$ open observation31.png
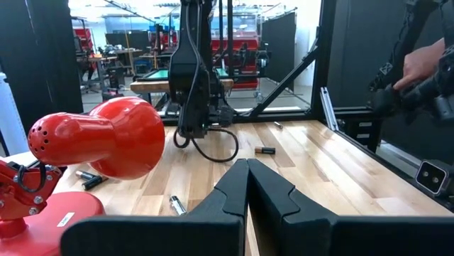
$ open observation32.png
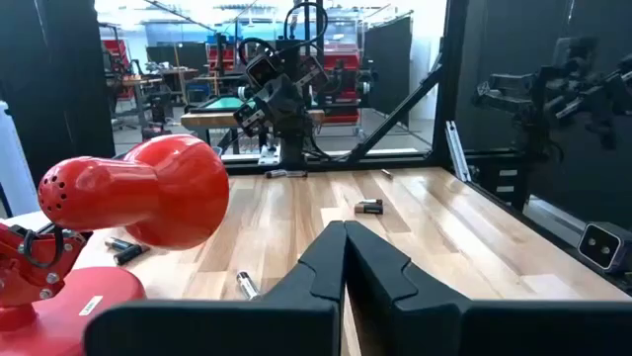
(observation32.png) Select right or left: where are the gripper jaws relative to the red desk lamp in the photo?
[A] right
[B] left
A
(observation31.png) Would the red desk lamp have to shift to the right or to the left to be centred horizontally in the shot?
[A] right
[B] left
A
